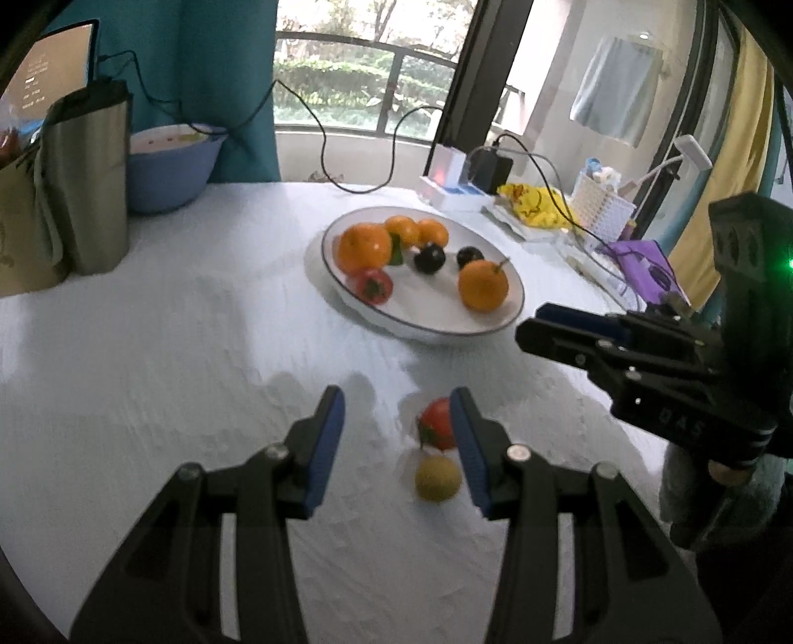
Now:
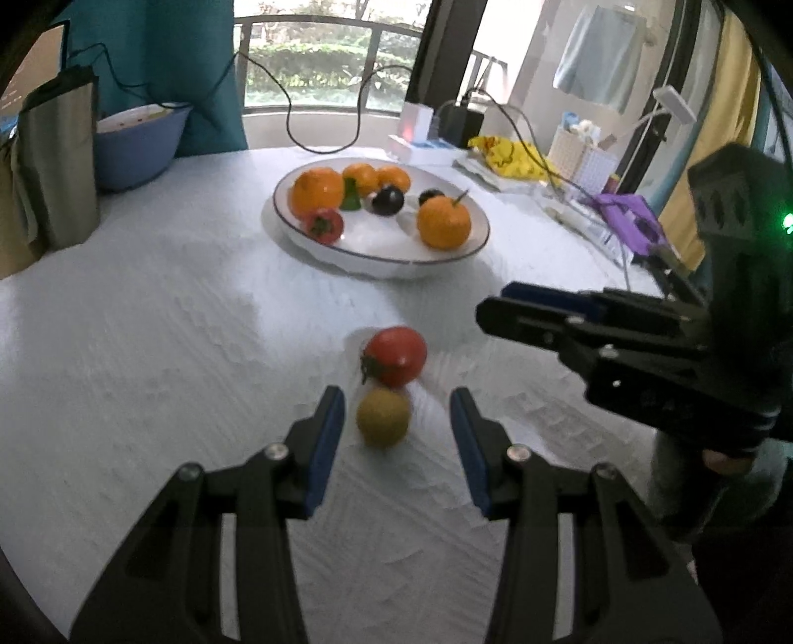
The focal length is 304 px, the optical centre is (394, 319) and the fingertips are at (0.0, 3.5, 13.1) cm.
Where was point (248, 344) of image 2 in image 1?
[306, 406]
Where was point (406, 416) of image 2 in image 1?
[458, 479]
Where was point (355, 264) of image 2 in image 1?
[405, 330]
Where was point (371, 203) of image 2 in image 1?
[413, 259]
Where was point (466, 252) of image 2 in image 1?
[504, 316]
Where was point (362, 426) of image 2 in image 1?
[419, 486]
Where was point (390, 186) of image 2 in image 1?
[433, 244]
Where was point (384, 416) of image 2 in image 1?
[438, 477]
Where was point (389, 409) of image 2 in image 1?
[443, 472]
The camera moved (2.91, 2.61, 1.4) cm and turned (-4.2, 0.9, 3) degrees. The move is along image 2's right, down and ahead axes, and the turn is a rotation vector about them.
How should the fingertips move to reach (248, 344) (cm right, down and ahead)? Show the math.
Match in image 1: (306, 406)
Lens distortion: too large to triangulate
Estimated depth: about 15.0 cm
Right of the camera: about -7.9 cm
Down from the camera: about 1.3 cm
Offset = (right, down, depth) - fingertips = (-7.9, 1.3, 15.0) - (0.0, 3.5, 13.1) = (-7.9, -2.2, 1.9) cm
Would closing now pinch that exact spot? no
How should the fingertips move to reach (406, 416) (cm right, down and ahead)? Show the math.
Match in image 1: (458, 479)
Lens distortion: too large to triangulate
Estimated depth: about 12.8 cm
Right of the camera: about 0.5 cm
Down from the camera: about 4.3 cm
Offset = (right, down, depth) - fingertips = (0.5, 4.3, 12.8) - (0.0, 3.5, 13.1) = (0.5, 0.8, -0.3) cm
Would closing now pinch that exact spot? yes
